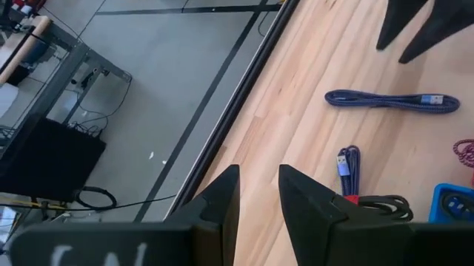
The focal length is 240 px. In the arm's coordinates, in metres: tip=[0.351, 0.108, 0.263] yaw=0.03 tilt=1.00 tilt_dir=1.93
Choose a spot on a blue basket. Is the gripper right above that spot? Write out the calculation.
Blue basket: pixel (445, 188)
Spot straight below the gripper: (342, 248)
Offset right in the image ≈ 0.116 m
Offset up in the image ≈ 0.041 m
Image right, in the arm's axes = (cos(yaw), sin(yaw)) = (cos(0.03), sin(0.03)) = (1.000, 0.030)
Image up, in the arm's axes = (-sin(yaw), cos(yaw)) = (-0.030, 1.000)
Move = offset right · image right + offset up · image up = 0.116 · (1.000, 0.030) + 0.041 · (-0.030, 1.000) = (0.115, 0.044) m
Target = tip + move = (0.351, 0.108) + (0.115, 0.044) = (0.466, 0.152) m
Length of the move = √(0.115² + 0.044²) = 0.123 m
Lined up (within 0.02 m)? 0.123 ≥ 0.02, so no
